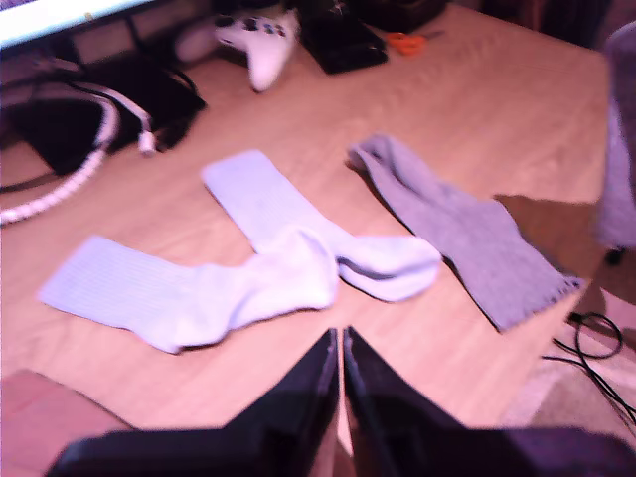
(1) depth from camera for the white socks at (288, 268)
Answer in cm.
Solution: 39.2
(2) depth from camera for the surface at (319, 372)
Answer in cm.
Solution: 10.3
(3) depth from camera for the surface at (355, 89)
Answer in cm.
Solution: 62.9
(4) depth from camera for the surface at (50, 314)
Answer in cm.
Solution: 38.1
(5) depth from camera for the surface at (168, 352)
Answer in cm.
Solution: 35.2
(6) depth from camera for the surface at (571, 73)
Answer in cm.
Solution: 65.5
